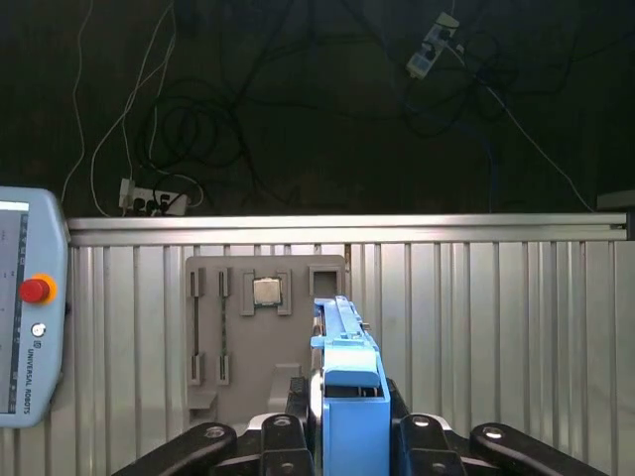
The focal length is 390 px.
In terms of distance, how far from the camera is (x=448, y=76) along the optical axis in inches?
53.66

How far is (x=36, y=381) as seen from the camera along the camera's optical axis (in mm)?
477

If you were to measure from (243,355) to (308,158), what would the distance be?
3.135ft

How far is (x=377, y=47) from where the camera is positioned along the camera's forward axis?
4.443ft

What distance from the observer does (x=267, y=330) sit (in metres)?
0.510

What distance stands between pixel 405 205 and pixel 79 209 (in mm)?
1128

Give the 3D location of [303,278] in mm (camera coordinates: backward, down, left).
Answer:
(-513, 45, 19)

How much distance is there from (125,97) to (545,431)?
1488 mm

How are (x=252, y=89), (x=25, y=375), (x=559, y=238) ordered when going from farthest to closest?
1. (x=252, y=89)
2. (x=559, y=238)
3. (x=25, y=375)

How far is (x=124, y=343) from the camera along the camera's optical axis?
514mm

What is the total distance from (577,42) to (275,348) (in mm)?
1557

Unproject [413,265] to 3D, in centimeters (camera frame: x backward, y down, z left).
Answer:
(-52.4, 2.9, -12.8)

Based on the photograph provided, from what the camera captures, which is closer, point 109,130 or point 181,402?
point 181,402

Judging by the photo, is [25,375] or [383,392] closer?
[383,392]

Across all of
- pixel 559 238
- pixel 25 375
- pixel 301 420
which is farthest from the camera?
pixel 559 238

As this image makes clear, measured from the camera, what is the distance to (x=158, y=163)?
1349 mm

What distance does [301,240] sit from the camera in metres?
0.521

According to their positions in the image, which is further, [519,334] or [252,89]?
[252,89]

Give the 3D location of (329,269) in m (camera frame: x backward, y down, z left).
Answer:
(-0.489, 0.032, -0.015)

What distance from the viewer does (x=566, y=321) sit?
528mm

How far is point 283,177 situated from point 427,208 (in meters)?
0.512

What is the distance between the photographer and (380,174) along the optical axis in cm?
136.3

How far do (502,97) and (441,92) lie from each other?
0.220 m
